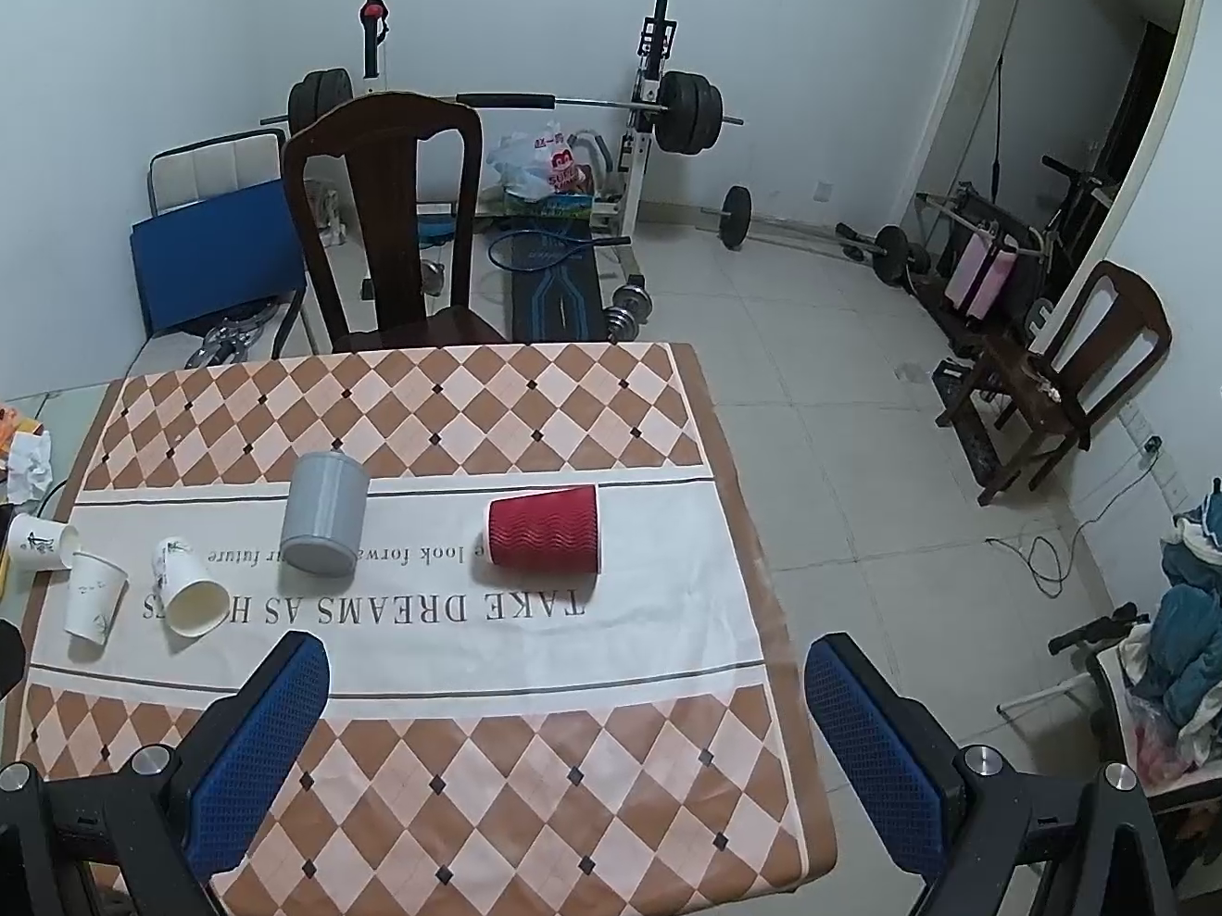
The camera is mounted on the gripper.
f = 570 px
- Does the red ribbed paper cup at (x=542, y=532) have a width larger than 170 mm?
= no
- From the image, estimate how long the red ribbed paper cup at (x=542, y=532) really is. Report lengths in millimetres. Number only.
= 104
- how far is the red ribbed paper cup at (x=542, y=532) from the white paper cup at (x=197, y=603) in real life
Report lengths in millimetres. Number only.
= 353
